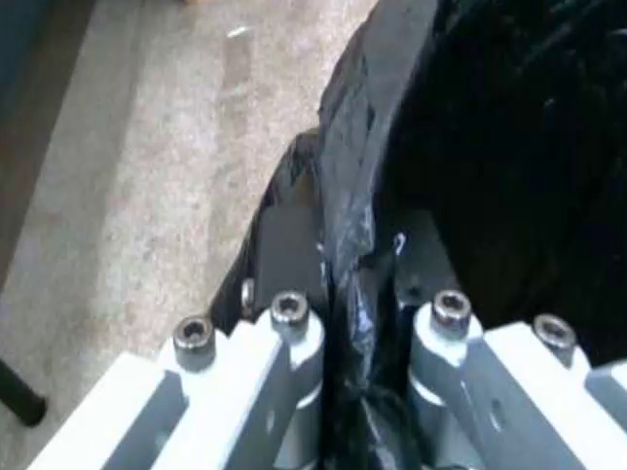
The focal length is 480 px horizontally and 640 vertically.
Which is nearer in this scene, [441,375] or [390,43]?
[441,375]

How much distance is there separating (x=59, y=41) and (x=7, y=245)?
1.329 ft

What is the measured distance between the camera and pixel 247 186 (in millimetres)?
623

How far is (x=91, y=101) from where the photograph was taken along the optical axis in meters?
0.791

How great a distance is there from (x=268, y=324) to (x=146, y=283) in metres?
0.524

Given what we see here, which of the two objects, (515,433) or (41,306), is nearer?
(515,433)

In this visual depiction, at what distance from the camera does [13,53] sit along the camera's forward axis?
51.6 centimetres

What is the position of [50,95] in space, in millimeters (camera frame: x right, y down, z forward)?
(-474, -187, 822)

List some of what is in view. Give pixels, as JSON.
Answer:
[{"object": "black bag", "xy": [570, 104]}]

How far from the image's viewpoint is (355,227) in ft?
0.328

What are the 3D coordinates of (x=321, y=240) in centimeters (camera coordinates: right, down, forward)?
(0.2, 0.1, 11.0)

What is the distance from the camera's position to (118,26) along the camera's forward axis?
0.898 meters

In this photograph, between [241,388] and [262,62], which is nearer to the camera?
[241,388]

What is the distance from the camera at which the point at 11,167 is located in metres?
0.741

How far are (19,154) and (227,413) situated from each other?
83.7 centimetres

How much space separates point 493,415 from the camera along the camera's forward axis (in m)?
0.082

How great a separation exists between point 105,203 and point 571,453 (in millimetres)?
681

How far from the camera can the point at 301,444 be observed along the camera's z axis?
0.097 m
